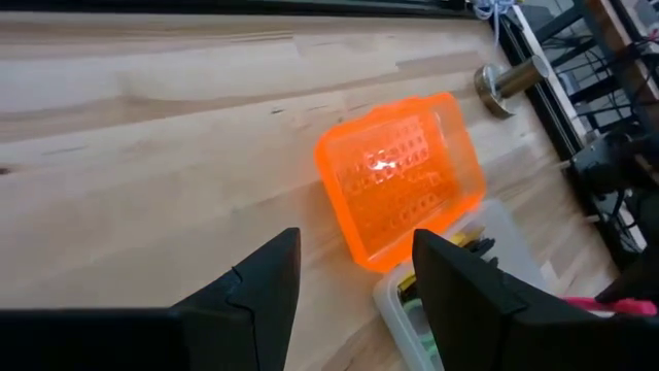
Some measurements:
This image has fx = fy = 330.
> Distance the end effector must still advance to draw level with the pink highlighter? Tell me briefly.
8.8 cm in the pointing direction.
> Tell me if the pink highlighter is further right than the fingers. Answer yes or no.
Yes
